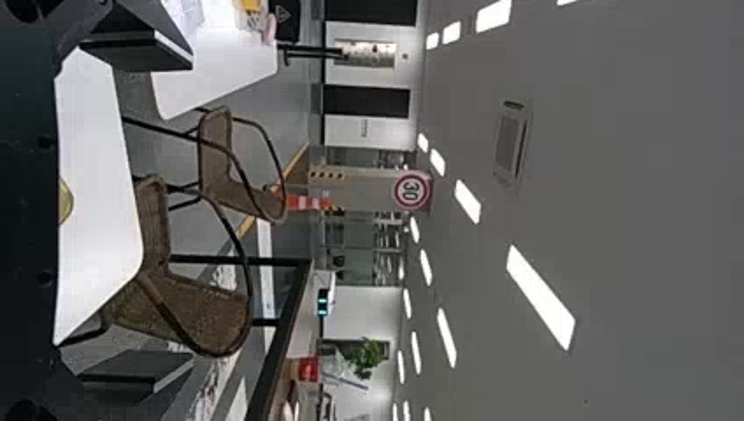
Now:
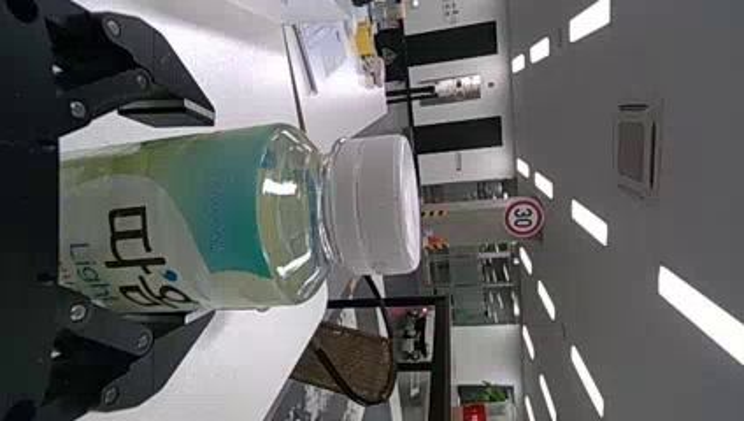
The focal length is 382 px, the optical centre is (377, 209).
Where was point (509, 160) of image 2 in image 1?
[413, 134]
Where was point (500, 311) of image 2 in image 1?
[388, 274]
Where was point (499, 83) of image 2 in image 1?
[413, 56]
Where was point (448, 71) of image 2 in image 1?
[366, 33]
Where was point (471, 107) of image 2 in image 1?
[383, 75]
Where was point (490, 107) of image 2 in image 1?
[401, 79]
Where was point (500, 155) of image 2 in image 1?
[406, 127]
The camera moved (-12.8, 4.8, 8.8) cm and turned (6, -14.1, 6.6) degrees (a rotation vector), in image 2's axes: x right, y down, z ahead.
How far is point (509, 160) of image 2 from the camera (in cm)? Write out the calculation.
In image 1: (413, 134)
Lens distortion: small
Without the rotation = (413, 134) rotated by (-6, 14.1, -6.6) degrees = (503, 163)
Shift in x = 503 - 509 = -6 px, too small to triangulate
Estimated depth ≈ 821.2 cm
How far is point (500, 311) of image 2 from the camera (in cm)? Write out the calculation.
In image 1: (388, 274)
Lens distortion: small
Without the rotation = (388, 274) rotated by (-6, 14.1, -6.6) degrees = (497, 312)
Shift in x = 497 - 500 = -3 px, too small to triangulate
Estimated depth ≈ 846.5 cm
